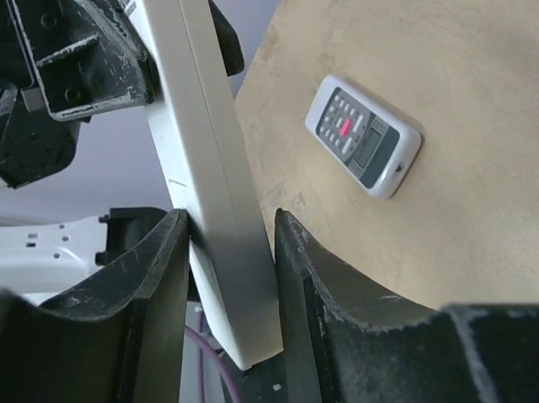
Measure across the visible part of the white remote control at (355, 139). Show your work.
Real size ≈ 5.1 cm
Edges: (341, 161), (380, 105)
Size in pixels = sqrt((380 - 341)^2 + (161 - 105)^2) = 68 px
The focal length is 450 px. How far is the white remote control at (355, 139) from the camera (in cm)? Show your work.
Distance = focal length * real size / size in pixels = 450 * 5.1 / 68 = 33.8 cm
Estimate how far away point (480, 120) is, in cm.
25.7
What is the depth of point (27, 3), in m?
0.171
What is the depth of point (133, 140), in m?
0.698
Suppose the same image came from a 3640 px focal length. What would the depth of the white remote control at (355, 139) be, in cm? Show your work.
Distance = focal length * real size / size in pixels = 3640 * 5.1 / 68 = 273.0 cm
